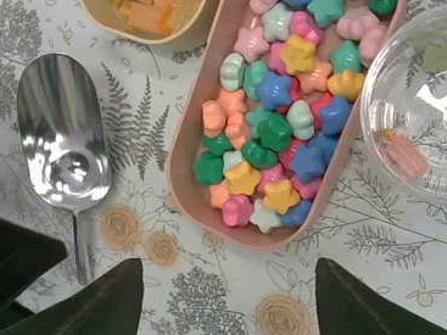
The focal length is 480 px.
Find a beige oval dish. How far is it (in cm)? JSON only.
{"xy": [161, 34], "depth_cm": 32.4}
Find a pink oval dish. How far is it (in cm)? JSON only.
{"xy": [180, 156], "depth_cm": 31.8}
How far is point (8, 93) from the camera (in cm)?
41.3
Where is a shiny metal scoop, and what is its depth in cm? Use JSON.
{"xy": [63, 145], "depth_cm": 37.5}
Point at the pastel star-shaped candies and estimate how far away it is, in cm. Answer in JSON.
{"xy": [280, 95], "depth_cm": 28.8}
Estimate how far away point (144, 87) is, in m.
0.359
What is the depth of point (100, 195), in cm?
38.1
